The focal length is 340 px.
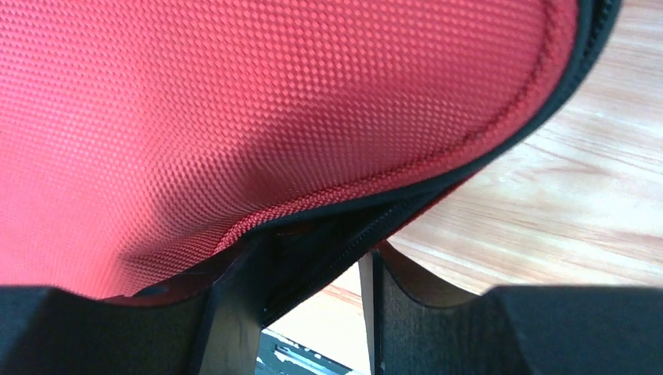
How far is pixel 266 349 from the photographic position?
27.1cm

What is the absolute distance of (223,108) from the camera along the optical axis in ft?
0.321

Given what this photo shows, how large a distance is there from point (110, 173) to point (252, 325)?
0.224ft

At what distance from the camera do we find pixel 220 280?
0.268ft

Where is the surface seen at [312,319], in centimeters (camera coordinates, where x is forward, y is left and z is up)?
(24.1, 1.2, -9.6)

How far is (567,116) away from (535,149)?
0.059ft

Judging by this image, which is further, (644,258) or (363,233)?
(644,258)

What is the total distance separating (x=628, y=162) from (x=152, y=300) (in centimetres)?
18.2

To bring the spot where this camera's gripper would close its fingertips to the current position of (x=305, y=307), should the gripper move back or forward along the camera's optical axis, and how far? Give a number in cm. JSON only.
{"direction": "forward", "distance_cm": 8.9}

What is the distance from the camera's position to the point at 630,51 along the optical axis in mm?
129

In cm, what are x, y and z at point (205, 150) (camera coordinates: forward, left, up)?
(10.0, 3.7, 1.0)

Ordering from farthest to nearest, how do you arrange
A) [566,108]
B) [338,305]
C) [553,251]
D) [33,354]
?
[338,305] → [553,251] → [566,108] → [33,354]

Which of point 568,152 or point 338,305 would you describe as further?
point 338,305

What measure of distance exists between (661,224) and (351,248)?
14.0cm

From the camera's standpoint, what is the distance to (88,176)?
113mm

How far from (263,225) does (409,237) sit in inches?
4.04

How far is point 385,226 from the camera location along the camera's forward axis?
118 mm

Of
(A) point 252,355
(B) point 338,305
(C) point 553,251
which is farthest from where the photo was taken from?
(B) point 338,305

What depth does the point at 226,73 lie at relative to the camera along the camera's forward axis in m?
0.096

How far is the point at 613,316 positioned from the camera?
0.104 ft

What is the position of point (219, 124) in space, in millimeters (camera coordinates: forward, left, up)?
(99, 32, 18)

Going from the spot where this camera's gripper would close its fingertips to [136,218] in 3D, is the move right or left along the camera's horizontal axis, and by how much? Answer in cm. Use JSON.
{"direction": "left", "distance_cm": 6.0}

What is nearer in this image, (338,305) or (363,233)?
(363,233)

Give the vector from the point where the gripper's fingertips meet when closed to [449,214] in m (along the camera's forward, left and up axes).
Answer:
(0.028, -0.070, 0.004)

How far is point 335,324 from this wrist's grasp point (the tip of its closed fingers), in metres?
0.116

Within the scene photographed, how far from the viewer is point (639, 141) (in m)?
0.138

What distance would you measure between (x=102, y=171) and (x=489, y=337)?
12.2cm
